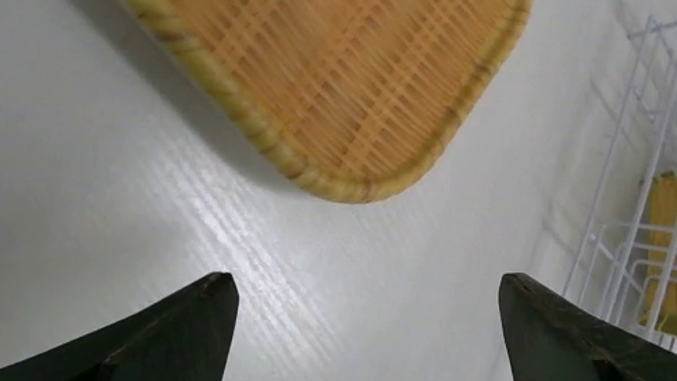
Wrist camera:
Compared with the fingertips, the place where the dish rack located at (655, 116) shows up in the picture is higher.
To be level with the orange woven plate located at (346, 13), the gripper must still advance 0.123 m.
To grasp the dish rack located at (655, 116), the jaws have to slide right.
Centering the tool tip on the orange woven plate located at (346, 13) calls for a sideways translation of 0.010 m left.
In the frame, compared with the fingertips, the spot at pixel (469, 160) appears higher.
